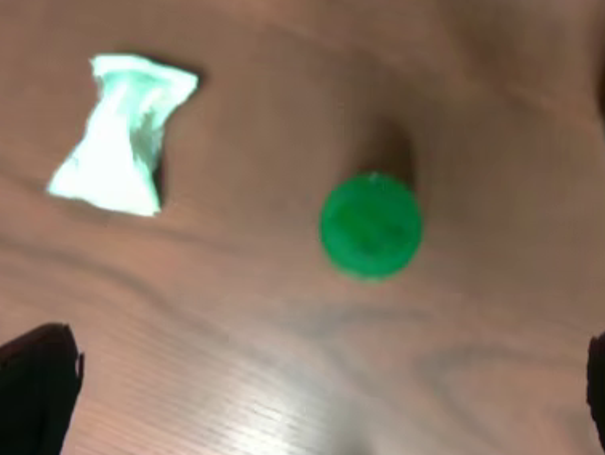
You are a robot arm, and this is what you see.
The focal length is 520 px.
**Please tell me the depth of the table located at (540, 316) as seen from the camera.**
38.6 centimeters

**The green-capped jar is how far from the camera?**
32.1 centimeters

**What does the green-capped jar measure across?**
6.3 centimeters

